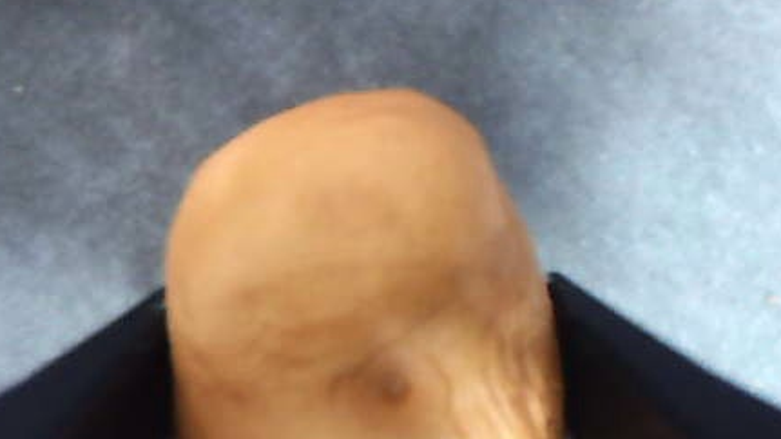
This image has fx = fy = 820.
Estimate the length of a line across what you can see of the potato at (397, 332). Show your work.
Real size ≈ 4.8 cm
Endpoints: (171, 341), (551, 327)
Size in pixels = √((551 - 171)² + (341 - 327)²) = 380 px
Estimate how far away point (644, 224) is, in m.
0.153
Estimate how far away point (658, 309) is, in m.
0.156
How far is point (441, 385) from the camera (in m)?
0.094
